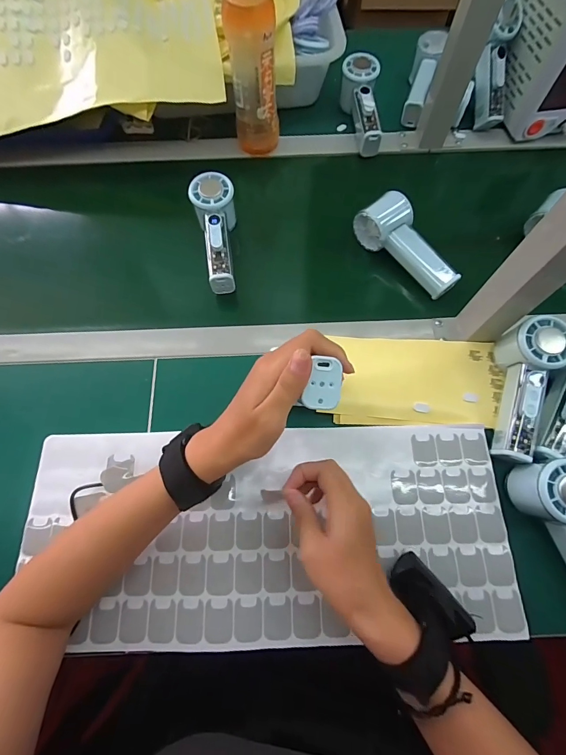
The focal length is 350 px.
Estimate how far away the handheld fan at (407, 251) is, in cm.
45.4
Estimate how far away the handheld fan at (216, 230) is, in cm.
46.7
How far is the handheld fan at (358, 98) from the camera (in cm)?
55.0
